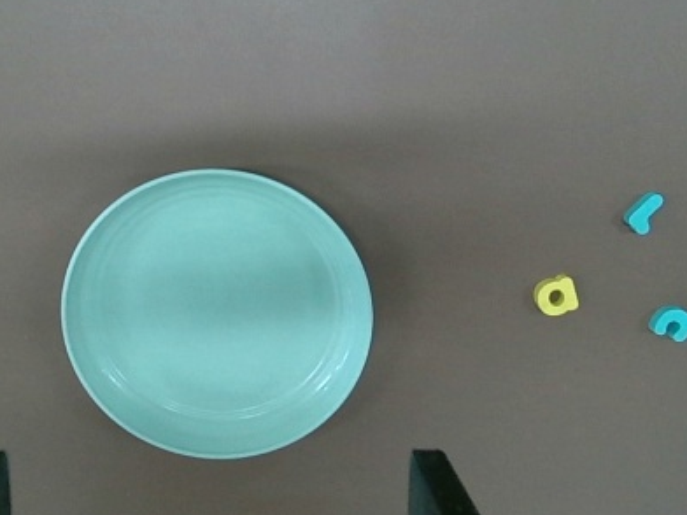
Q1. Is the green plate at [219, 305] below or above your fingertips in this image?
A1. Above

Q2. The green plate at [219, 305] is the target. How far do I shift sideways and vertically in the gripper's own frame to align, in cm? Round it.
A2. Left 1 cm and down 3 cm

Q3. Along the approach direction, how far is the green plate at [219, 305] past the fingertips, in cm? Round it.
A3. 29 cm

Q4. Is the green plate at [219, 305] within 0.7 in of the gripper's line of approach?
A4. No

